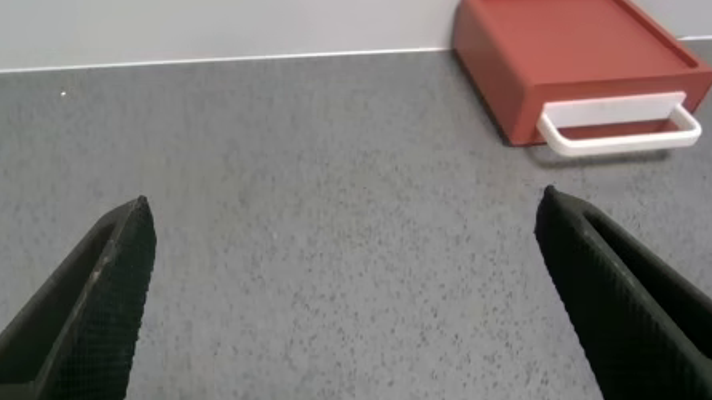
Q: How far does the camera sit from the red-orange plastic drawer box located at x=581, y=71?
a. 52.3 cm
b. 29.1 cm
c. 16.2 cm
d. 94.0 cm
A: a
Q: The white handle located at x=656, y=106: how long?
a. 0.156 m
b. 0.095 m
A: a
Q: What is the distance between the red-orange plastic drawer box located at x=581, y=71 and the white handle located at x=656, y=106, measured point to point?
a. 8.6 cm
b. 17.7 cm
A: a
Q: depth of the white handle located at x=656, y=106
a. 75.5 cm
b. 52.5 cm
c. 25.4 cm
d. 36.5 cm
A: b
